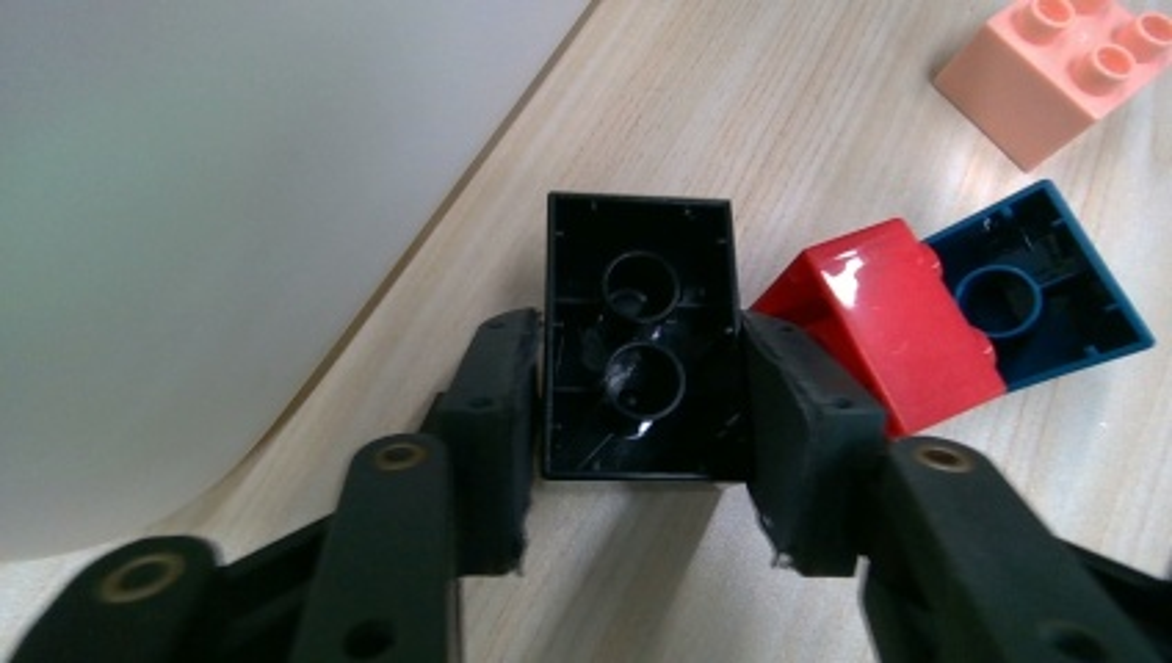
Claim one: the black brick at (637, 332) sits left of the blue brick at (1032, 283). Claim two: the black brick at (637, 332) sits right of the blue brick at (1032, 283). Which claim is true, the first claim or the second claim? The first claim
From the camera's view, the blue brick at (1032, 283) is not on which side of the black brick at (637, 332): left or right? Left
